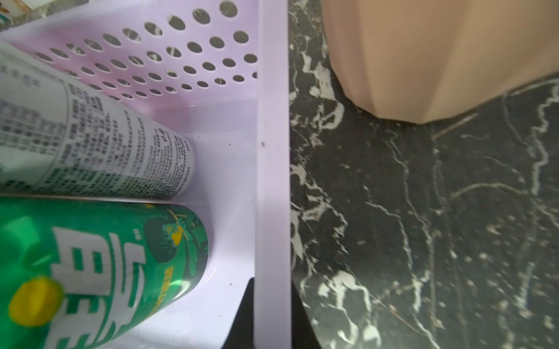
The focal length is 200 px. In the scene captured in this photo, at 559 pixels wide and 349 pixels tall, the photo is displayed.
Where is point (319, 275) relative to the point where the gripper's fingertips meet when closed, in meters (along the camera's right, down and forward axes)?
(0.033, 0.012, 0.038)

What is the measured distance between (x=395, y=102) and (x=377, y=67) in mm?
32

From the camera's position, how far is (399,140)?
0.134 m

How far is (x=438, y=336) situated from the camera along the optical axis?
114mm

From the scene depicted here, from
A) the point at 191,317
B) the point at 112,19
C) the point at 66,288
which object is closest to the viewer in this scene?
the point at 66,288

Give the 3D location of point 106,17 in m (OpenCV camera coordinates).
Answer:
(-0.090, -0.082, 0.107)

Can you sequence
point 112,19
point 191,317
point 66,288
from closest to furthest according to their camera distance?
point 66,288 < point 112,19 < point 191,317

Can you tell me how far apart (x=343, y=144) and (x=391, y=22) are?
0.285 ft

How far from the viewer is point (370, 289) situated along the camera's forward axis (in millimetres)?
125

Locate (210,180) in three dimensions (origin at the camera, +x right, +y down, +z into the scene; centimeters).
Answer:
(-5.1, 0.3, 16.4)

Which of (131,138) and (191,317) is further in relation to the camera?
(191,317)

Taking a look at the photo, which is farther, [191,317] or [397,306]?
[191,317]

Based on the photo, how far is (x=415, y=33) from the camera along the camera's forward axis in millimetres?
61

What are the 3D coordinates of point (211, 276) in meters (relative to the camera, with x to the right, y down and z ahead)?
(-0.046, 0.071, 0.151)

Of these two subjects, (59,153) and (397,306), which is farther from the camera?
(397,306)

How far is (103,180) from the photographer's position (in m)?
0.105

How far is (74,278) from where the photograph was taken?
2.70 inches

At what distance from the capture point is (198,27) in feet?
0.355

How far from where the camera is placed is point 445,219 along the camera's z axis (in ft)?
0.399

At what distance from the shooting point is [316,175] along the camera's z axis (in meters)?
0.144

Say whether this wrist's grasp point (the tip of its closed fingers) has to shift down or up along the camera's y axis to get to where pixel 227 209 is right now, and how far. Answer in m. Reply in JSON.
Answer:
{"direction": "up", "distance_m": 0.026}

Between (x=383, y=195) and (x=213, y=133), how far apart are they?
0.140 metres

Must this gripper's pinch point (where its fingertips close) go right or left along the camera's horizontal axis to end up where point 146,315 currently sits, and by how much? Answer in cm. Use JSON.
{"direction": "left", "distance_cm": 6.4}

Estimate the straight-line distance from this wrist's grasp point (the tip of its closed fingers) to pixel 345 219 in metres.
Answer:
0.068

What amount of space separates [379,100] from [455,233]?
0.293ft

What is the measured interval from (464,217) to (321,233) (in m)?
0.086

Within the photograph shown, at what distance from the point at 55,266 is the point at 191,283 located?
0.265 ft
